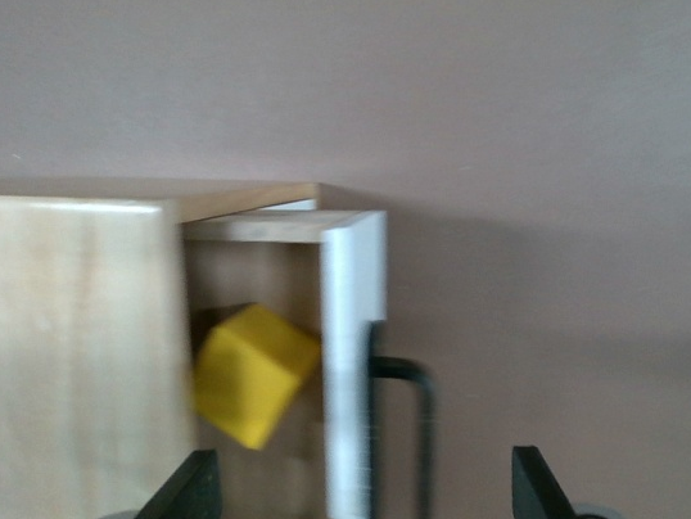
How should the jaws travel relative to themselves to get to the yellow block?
left 6cm; up 1cm; forward 9cm
